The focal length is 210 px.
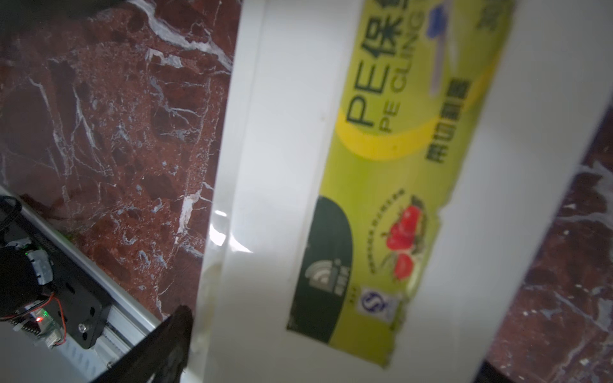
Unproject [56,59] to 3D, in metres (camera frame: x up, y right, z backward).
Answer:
(0.118, -0.229, -0.203)

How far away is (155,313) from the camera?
0.702ft

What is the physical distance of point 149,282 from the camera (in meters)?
0.210

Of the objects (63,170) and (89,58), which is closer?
(89,58)

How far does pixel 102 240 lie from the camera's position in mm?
220

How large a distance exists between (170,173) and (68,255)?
0.546ft

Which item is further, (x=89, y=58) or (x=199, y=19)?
(x=89, y=58)

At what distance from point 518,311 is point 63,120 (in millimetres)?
398

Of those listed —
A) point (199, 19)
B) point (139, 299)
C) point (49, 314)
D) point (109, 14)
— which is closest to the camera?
point (199, 19)

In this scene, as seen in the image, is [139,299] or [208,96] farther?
[139,299]

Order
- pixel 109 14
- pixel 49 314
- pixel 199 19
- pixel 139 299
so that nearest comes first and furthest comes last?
pixel 199 19 → pixel 109 14 → pixel 139 299 → pixel 49 314

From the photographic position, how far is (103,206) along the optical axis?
0.213m

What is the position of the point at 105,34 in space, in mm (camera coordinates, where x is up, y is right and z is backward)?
(126, -166, -185)

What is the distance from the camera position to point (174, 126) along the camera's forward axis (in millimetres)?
178

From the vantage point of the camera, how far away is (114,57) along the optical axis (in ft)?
0.608

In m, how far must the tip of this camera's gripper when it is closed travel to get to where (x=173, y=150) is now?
0.165

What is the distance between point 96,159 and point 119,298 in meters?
0.133

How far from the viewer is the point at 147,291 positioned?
0.699 ft

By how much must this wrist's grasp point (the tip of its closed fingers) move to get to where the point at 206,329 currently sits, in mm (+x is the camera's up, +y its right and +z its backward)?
(7, -37, 20)

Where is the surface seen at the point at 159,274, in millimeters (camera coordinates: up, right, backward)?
(-72, -133, -205)

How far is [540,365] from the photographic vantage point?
131 millimetres

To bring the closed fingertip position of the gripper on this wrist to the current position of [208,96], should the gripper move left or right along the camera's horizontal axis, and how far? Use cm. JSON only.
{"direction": "left", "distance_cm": 7.5}

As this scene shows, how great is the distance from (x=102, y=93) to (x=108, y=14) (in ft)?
0.197

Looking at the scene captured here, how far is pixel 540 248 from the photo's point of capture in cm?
12.3

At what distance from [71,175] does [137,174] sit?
0.291 feet

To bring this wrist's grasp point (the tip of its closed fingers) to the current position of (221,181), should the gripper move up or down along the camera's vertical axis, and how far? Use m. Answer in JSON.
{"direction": "up", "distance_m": 0.054}

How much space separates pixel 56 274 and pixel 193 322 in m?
0.269
